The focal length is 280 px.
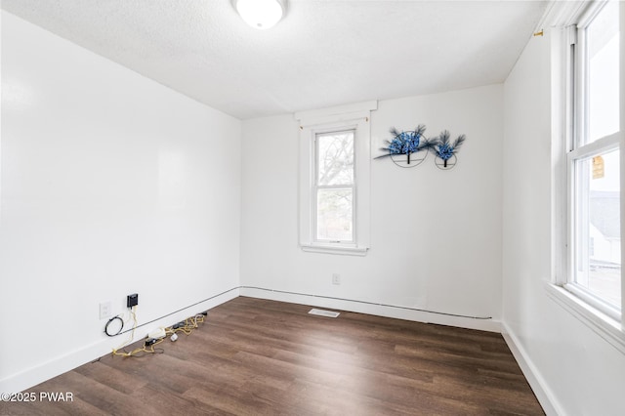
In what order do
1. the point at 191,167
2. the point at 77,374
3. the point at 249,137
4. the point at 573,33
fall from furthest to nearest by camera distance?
the point at 249,137
the point at 191,167
the point at 77,374
the point at 573,33

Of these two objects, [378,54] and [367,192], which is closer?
[378,54]

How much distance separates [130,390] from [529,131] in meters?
3.33

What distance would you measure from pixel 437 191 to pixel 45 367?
365 cm

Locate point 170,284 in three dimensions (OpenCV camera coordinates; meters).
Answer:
(-1.51, 0.81, 2.97)

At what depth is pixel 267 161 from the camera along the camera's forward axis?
12.7ft

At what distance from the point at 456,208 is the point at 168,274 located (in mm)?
3120

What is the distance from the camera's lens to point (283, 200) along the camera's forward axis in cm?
376

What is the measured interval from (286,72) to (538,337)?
285 centimetres

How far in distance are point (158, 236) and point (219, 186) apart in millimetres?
1040

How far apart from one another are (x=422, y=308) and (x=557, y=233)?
1720mm

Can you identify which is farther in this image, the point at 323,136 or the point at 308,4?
the point at 323,136

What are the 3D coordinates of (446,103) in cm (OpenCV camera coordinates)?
(143, -112, 299)

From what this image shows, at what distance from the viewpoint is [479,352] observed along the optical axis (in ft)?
7.85

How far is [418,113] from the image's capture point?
3096 mm

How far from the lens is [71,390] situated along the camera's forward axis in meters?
1.88

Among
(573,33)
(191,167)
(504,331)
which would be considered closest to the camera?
(573,33)

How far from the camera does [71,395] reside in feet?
5.99

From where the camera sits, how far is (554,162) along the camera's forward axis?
5.43ft

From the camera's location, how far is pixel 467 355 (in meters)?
2.32

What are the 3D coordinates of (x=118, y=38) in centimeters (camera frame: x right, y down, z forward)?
(-145, -126, 209)

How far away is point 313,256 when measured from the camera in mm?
3596

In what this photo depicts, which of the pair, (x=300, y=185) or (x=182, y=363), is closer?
(x=182, y=363)
